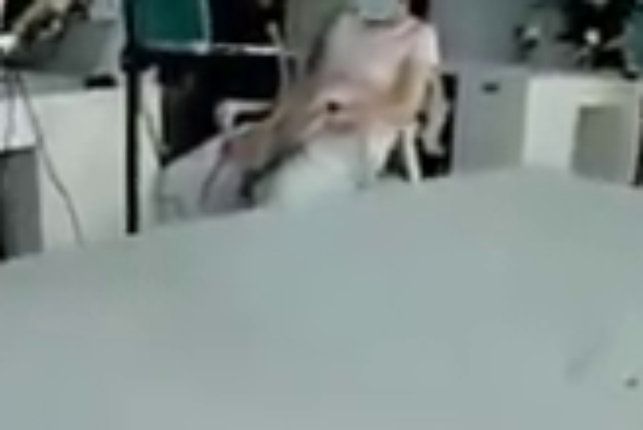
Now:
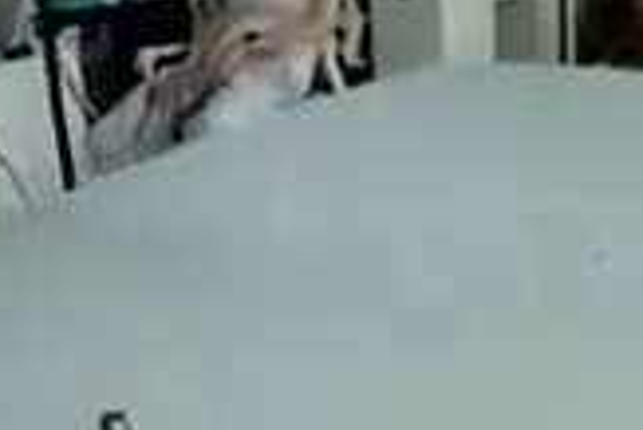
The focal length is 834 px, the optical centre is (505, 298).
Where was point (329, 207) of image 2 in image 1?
[379, 301]
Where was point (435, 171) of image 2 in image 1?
[492, 280]
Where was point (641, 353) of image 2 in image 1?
out of view
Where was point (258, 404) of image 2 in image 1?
out of view
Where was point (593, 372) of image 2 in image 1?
out of view
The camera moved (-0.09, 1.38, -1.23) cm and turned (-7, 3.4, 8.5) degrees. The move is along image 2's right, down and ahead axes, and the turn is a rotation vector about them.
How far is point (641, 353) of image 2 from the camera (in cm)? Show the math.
Same point in image 1: out of view, so can't triangulate
Depth ≈ 40.4 cm
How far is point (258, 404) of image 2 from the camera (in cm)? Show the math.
Same point in image 1: out of view, so can't triangulate
Depth ≈ 36.0 cm
